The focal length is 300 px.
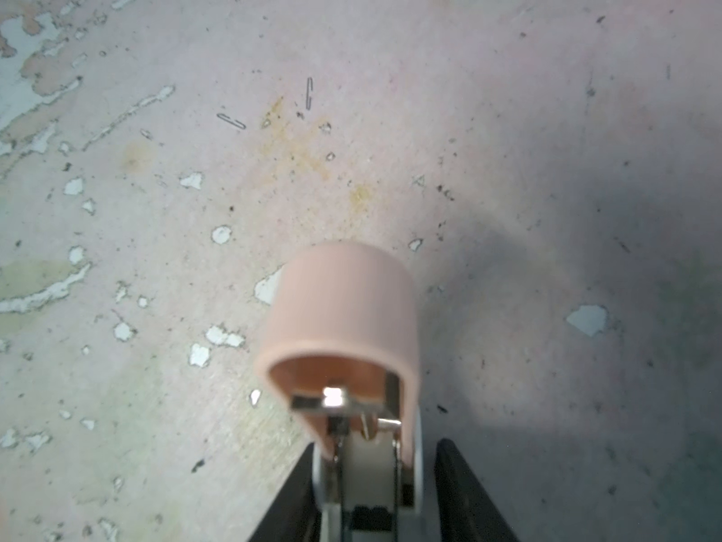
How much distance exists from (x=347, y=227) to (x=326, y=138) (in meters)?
0.03

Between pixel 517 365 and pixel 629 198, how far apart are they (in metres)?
0.07

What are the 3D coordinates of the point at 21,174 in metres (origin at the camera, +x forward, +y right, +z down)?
(0.129, -0.133, -0.036)

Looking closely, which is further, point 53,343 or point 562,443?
point 53,343

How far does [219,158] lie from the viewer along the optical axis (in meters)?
0.12

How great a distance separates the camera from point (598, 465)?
89 millimetres

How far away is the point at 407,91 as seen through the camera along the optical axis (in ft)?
0.37

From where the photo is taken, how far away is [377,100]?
0.376 ft

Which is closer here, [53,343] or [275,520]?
[275,520]

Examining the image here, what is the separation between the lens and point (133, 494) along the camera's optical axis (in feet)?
0.34

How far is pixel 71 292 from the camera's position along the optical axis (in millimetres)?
119

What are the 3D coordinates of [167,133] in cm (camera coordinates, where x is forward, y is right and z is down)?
(12.3, -7.4, -4.9)

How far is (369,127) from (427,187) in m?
0.03

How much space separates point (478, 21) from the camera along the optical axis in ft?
0.38

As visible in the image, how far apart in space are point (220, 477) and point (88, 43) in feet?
0.55

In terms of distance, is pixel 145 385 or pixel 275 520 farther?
pixel 145 385

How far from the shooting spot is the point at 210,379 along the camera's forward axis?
0.11 m
